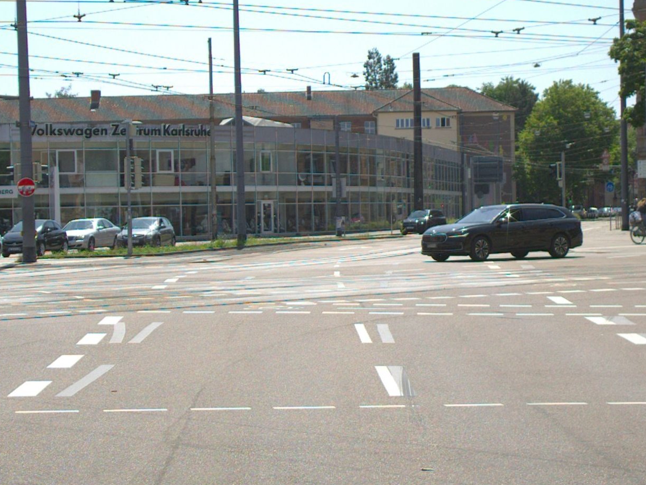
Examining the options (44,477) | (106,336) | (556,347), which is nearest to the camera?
(44,477)

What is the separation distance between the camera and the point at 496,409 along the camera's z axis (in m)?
14.7

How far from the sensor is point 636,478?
10.9 metres

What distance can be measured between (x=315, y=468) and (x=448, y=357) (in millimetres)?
8708

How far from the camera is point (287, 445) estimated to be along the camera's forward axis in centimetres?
1243

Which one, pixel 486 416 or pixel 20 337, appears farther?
pixel 20 337

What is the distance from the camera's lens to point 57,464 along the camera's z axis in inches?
445

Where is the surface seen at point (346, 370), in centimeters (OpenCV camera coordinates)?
(24, 129, 1843)

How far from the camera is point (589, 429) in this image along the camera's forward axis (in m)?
13.4

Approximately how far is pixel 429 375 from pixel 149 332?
616cm

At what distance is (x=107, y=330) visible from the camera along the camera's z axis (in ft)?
76.4

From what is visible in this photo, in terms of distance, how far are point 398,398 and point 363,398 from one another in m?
0.31

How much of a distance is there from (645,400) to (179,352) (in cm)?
656

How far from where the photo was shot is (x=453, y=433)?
1320 cm

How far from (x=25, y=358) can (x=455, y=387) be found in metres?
5.29

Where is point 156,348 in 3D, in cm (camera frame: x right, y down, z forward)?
(-194, 122, 2088)

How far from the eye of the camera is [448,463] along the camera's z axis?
11.5 metres

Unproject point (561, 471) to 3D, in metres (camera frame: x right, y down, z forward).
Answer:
(1.47, 1.40, 11.19)

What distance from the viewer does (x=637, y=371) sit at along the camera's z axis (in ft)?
60.4

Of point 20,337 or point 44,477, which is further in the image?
point 20,337

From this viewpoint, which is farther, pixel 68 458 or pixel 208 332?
pixel 208 332

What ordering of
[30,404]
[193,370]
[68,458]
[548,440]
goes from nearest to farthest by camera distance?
[68,458]
[548,440]
[30,404]
[193,370]

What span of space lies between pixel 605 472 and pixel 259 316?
1493 centimetres
